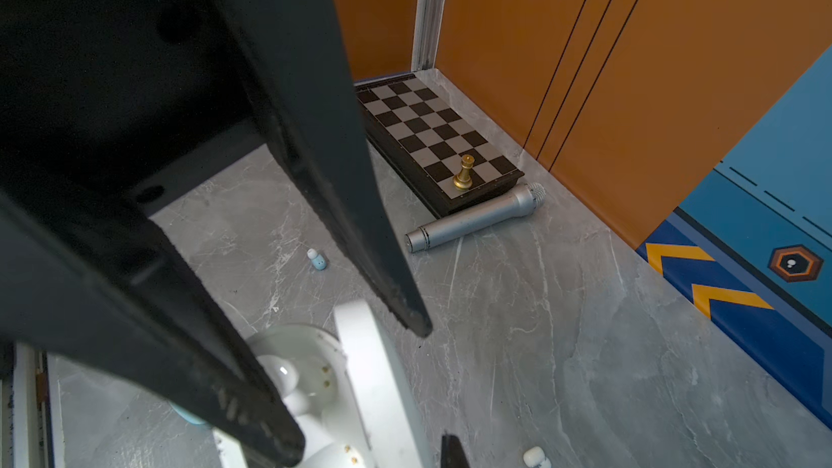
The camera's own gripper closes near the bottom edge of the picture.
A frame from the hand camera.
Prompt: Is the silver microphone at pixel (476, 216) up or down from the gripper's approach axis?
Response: down

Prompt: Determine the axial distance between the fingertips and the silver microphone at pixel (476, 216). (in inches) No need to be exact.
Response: about 16 inches

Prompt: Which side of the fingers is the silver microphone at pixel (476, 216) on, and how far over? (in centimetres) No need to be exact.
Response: right: 8 centimetres

